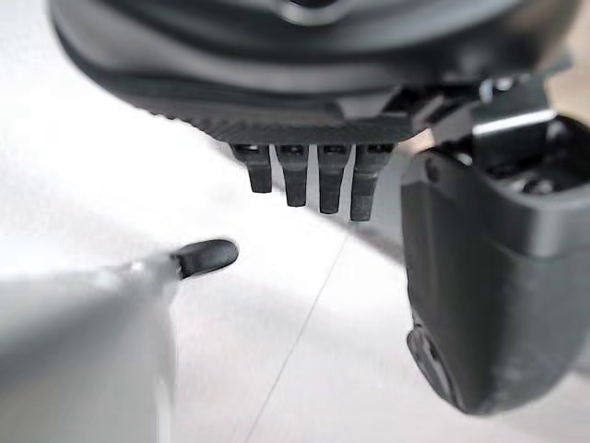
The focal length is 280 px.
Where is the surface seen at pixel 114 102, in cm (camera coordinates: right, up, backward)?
(-33.2, 22.1, -47.8)

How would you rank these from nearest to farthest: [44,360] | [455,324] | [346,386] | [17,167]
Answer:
[455,324] < [44,360] < [17,167] < [346,386]

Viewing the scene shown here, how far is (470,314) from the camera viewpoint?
0.191 ft

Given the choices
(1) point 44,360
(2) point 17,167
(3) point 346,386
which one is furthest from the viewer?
(3) point 346,386

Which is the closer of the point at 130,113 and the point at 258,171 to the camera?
the point at 258,171

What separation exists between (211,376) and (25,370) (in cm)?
48.4

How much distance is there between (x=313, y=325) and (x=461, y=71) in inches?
23.98

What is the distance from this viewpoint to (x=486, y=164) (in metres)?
0.051

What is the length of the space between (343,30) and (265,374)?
637mm

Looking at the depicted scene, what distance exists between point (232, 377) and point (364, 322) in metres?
0.306

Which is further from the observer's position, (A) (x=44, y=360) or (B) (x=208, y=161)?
(B) (x=208, y=161)

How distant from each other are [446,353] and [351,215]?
0.360 ft

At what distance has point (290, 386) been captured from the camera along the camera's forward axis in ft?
1.968

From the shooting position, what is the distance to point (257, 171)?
0.141 metres

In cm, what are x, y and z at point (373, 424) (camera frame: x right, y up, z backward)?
(15.6, -46.2, -67.5)

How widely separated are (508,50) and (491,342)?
5.2 centimetres

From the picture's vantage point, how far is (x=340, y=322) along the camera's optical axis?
629 mm

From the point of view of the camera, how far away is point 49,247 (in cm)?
46.2

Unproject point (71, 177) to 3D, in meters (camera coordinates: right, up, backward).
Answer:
(-0.397, 0.091, -0.467)

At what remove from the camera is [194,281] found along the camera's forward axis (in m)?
0.529

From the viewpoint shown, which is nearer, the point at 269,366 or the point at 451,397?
the point at 451,397

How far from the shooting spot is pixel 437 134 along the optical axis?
0.188ft

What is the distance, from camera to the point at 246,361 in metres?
0.567
